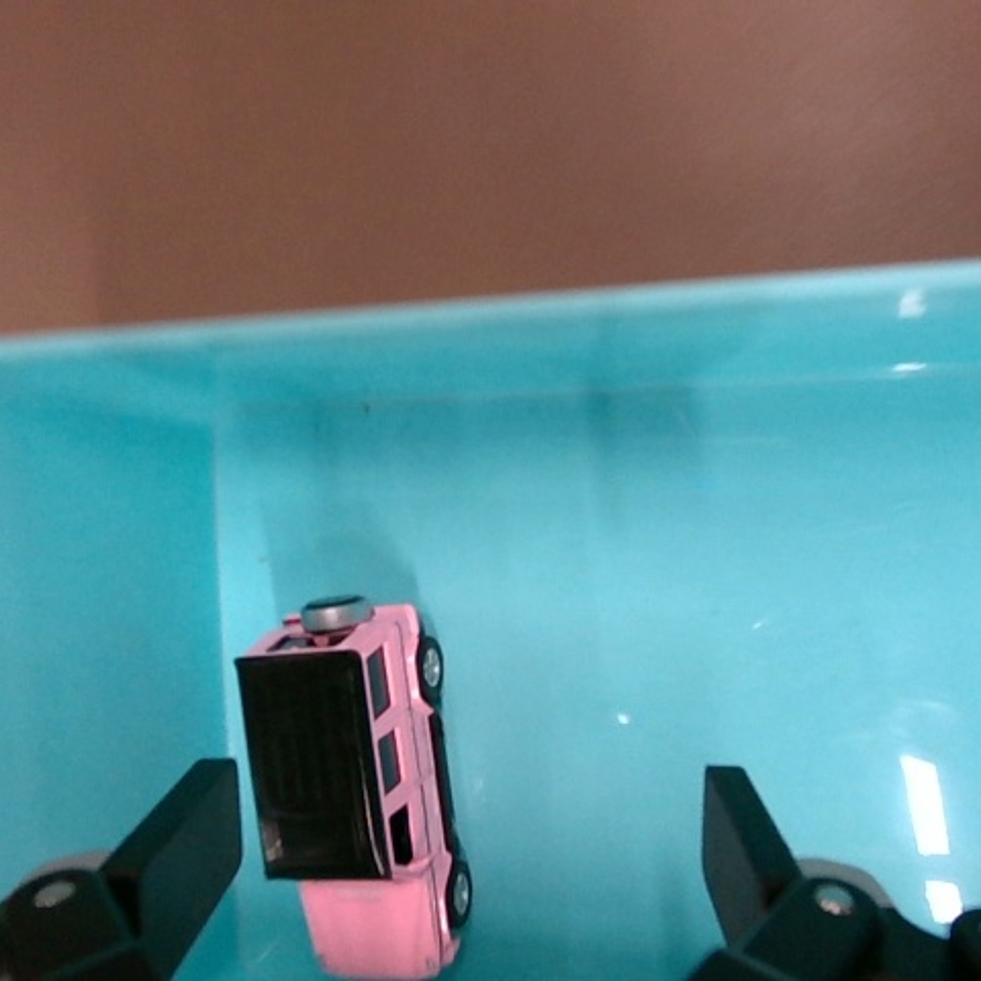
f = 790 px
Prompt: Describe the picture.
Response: A pink toy off-road car with a black roof sits in a glossy light-blue bin, with two black gripper fingers at the lower edges and a brown surface beyond the bin.

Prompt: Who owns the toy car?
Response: Can't tell from the photo.

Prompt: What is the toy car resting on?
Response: The bottom of a shiny blue bin.

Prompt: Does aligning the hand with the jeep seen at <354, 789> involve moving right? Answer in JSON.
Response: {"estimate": false}

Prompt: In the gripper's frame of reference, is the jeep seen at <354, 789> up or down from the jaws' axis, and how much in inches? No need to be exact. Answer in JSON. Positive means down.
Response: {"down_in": 1}

